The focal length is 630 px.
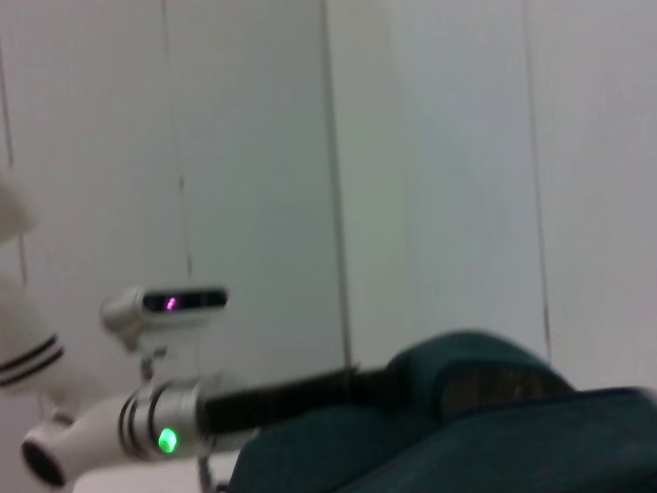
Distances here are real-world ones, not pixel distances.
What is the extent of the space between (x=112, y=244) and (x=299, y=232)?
1.396ft

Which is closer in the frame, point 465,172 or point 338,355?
point 465,172

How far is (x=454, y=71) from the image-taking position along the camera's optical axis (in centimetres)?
97.0

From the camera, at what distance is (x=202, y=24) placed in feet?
4.733

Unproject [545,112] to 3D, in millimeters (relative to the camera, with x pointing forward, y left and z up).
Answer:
(782, -267, 165)

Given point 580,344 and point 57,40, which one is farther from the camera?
point 57,40

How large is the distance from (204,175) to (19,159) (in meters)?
0.394

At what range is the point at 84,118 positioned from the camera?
1.414 metres

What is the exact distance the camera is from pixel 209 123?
1.459 m

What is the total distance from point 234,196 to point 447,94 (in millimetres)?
643

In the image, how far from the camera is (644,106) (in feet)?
2.072

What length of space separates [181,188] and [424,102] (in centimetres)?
64.3

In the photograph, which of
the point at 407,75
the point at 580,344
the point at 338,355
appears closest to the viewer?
the point at 580,344

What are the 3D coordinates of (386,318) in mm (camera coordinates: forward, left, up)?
(1313, -122, -149)

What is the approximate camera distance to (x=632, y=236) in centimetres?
66.3

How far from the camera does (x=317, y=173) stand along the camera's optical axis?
1.510 metres

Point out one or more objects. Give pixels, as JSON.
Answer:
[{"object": "bag", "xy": [474, 413]}]

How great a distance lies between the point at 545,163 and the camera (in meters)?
0.793
